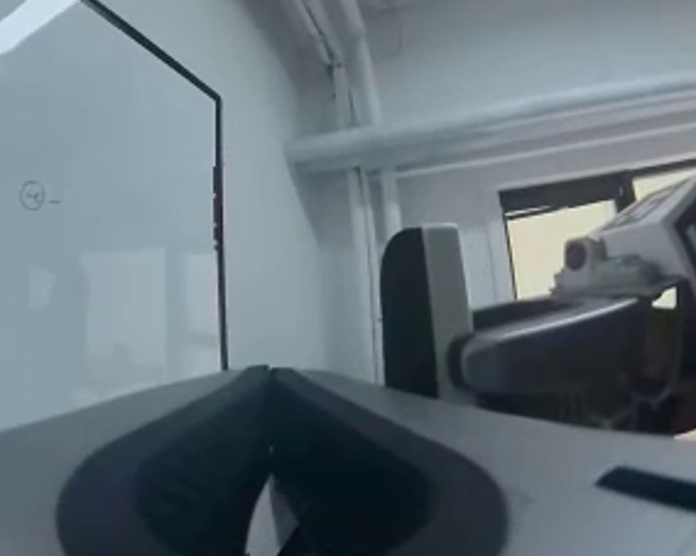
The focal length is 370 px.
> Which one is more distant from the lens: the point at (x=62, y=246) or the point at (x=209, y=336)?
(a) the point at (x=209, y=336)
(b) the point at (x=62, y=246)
(a)
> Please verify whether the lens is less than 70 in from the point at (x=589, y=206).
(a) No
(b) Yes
(a)
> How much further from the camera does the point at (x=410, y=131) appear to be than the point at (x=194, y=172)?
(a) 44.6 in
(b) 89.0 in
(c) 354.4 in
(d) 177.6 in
(a)
